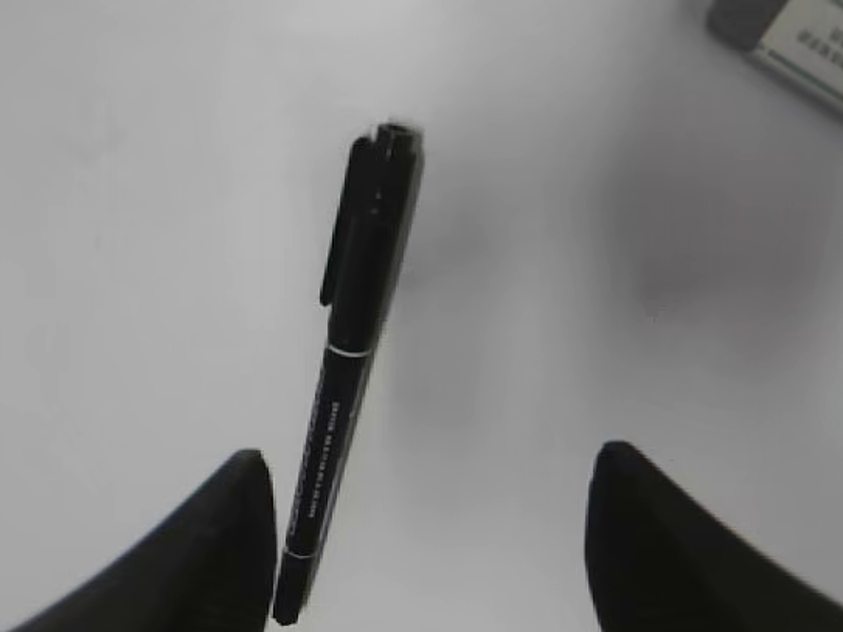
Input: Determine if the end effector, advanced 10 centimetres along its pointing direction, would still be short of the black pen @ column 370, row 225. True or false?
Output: False.
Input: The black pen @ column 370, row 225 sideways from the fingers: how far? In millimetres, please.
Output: 12 millimetres to the left.
